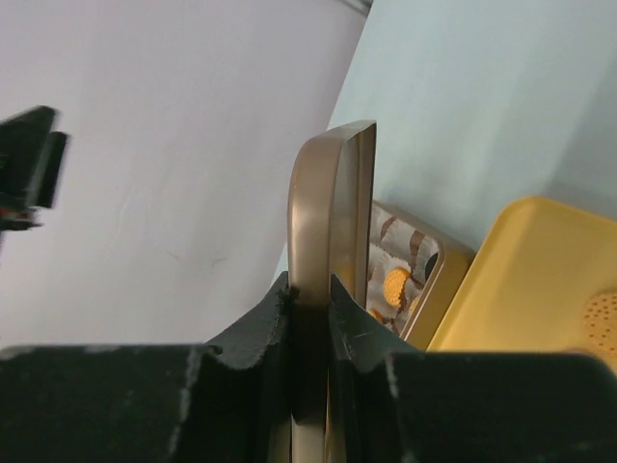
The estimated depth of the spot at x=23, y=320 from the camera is 28 in.
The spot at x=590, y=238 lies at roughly 12 in from the camera.
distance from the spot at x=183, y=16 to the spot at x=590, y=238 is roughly 27 in
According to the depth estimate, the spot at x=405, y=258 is 19 in from the camera.
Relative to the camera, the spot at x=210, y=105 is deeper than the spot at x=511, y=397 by 27 in.
